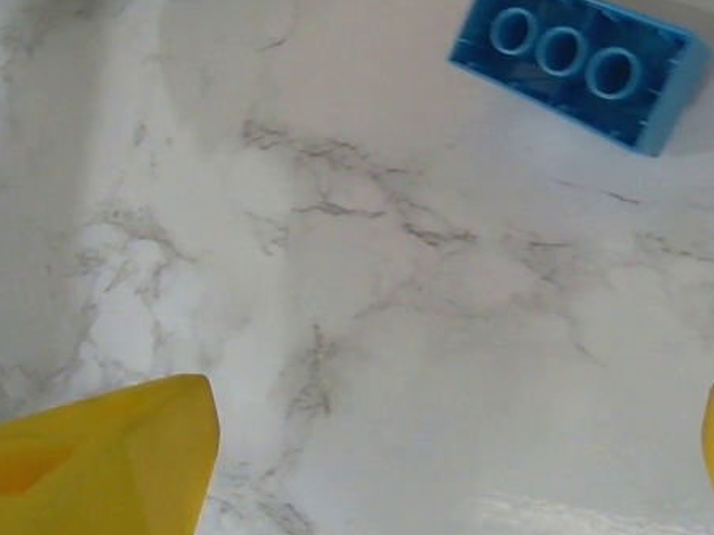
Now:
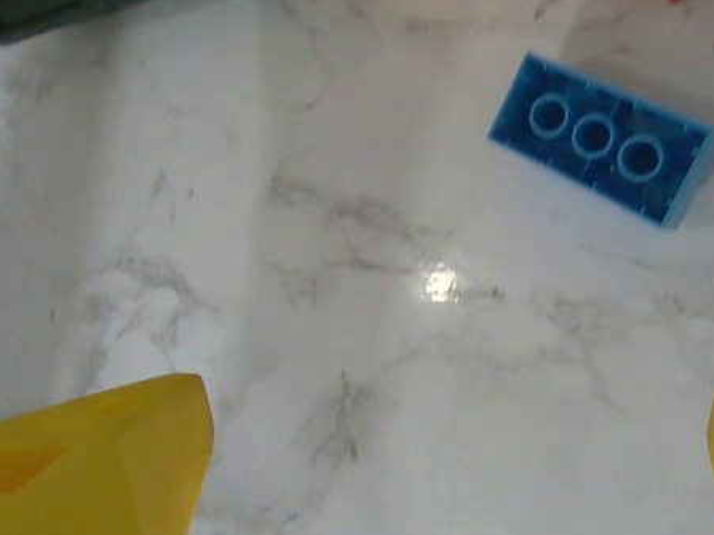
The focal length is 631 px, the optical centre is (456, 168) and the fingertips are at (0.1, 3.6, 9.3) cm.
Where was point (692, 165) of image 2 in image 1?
[669, 78]
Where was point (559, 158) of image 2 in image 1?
[525, 81]
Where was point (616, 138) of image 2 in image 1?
[587, 53]
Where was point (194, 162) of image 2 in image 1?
[171, 109]
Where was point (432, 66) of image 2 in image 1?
out of view
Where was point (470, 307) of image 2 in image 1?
[441, 251]
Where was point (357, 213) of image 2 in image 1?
[326, 154]
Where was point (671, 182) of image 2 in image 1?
[649, 101]
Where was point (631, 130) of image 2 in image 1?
[605, 44]
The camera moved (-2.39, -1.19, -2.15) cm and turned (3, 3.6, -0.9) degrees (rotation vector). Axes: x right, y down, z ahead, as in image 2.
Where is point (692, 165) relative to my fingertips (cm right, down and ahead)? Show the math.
In image 1: (669, 78)
Lens distortion: small
Without the rotation = (669, 78) rotated by (-3, -3.6, 0.9) degrees = (626, 116)
Parallax in x = 626 - 692 = -66 px
Pixels from centre = 626 - 456 = 170 px
Depth = (focal length · move right - pixels from centre · move ahead) / parallax = (631 · (-2.39) - 170 · (-2.15)) / (-66) = (-1508.09 - (-365.5)) / (-66) = -1142.59 / (-66) = 17.3 cm
Right of the camera = (x - centre x) · depth / focal length = (692 - 456) · 17.3 / 631 = 6.5 cm
Down from the camera = (y - centre y) · depth / focal length = (165 - 168) · 17.3 / 631 = -0.1 cm
Offset = (right, down, depth) - fingertips = (6.5, -0.1, 17.3) - (0.1, 3.6, 9.3) = (6.4, -3.7, 8.0) cm
Between the fingers? no
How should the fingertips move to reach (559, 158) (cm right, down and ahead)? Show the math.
In image 1: (525, 81)
Lens distortion: small
Without the rotation = (525, 81) rotated by (-3, -3.6, 0.9) degrees = (486, 116)
Parallax in x = 486 - 559 = -73 px
Pixels from centre = 486 - 456 = 30 px
Depth = (focal length · move right - pixels from centre · move ahead) / parallax = (631 · (-2.39) - 30 · (-2.15)) / (-73) = (-1508.09 - (-64.5)) / (-73) = -1443.59 / (-73) = 19.8 cm
Right of the camera = (x - centre x) · depth / focal length = (559 - 456) · 19.8 / 631 = 3.2 cm
Down from the camera = (y - centre y) · depth / focal length = (158 - 168) · 19.8 / 631 = -0.3 cm
Offset = (right, down, depth) - fingertips = (3.2, -0.3, 19.8) - (0.1, 3.6, 9.3) = (3.1, -3.9, 10.5) cm
Between the fingers? no
